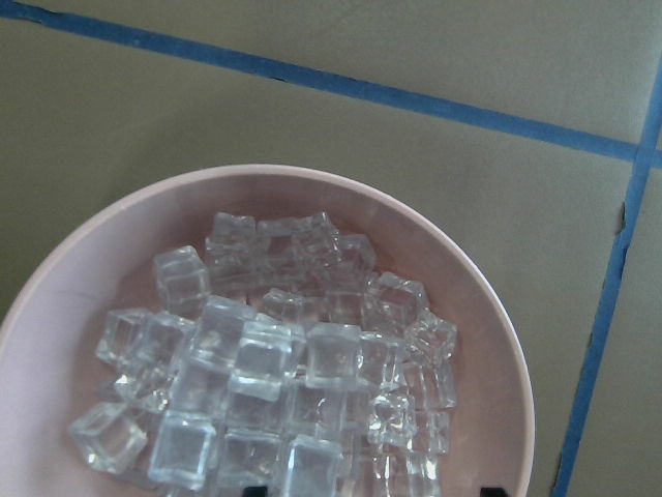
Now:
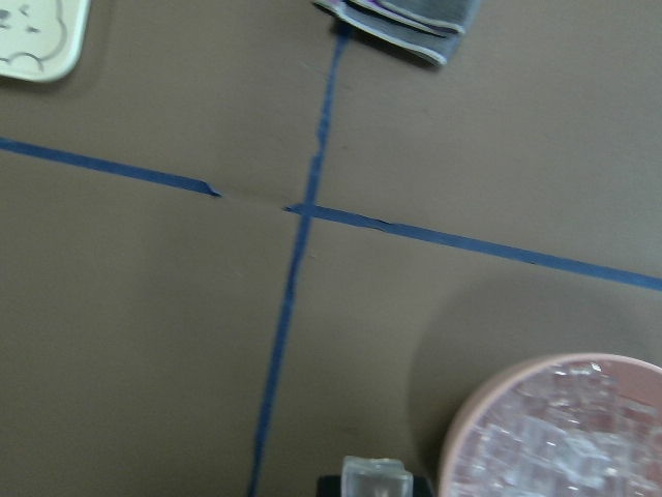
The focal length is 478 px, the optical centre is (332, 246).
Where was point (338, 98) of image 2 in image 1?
out of view
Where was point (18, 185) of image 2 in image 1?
out of view
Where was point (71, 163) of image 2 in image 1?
out of view
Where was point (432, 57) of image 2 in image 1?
out of view
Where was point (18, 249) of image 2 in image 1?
out of view
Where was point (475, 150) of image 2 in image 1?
out of view
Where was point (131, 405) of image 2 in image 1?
out of view
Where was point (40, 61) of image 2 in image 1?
out of view
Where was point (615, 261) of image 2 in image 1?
[409, 80]
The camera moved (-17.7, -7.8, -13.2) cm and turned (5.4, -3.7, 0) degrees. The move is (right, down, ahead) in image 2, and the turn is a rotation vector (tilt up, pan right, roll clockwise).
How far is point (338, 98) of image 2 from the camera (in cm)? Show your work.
Same point in image 1: out of view, so can't triangulate
Depth ≈ 40.3 cm
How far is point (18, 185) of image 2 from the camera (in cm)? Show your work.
Same point in image 1: out of view, so can't triangulate
Depth ≈ 40.4 cm
